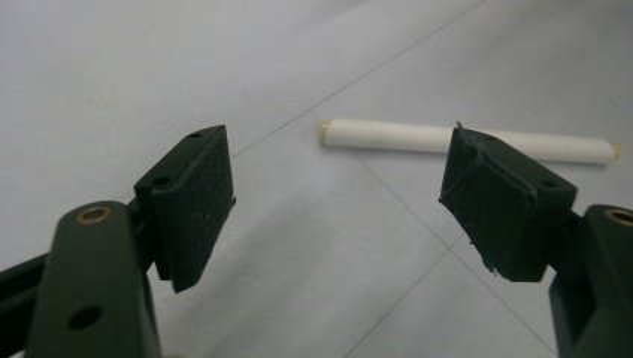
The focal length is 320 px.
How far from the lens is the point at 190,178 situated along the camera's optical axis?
0.079 meters

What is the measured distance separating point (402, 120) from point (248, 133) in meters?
0.077

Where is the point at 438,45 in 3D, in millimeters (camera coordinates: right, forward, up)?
(74, 192, 80)

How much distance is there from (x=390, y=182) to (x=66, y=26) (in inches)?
7.57

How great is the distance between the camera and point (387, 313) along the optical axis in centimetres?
12.1

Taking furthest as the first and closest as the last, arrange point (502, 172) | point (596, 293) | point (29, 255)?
point (29, 255)
point (502, 172)
point (596, 293)

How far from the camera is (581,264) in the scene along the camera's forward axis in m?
0.066

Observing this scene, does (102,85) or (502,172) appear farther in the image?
(102,85)

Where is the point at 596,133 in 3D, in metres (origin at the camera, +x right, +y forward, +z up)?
(0.150, 0.171, 0.024)

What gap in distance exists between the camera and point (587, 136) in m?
0.170

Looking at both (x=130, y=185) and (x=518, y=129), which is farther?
(x=518, y=129)

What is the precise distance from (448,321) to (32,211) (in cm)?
16.8

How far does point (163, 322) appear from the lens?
0.113 metres

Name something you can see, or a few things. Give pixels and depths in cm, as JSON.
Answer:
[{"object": "white tube", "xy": [418, 137], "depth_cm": 15.1}]

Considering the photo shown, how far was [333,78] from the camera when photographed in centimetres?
17.3

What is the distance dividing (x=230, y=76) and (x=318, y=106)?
0.161ft

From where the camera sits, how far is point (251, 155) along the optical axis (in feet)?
0.484

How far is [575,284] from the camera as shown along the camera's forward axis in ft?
0.221
